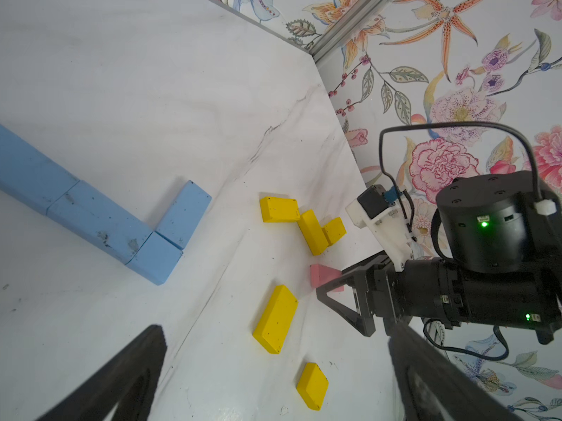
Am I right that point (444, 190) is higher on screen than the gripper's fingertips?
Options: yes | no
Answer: yes
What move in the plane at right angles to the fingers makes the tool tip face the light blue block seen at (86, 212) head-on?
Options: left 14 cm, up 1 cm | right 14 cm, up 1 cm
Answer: left 14 cm, up 1 cm
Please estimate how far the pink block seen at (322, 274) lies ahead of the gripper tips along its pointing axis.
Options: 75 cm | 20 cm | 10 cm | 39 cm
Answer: 20 cm
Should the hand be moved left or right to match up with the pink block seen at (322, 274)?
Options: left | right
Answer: right
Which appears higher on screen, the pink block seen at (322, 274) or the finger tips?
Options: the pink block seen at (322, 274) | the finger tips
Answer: the pink block seen at (322, 274)
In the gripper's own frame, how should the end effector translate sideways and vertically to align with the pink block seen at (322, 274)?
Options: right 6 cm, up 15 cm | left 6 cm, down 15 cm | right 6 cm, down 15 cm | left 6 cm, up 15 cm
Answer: right 6 cm, down 15 cm
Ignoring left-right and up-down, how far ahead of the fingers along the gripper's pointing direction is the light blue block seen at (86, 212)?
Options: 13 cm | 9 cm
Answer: 9 cm
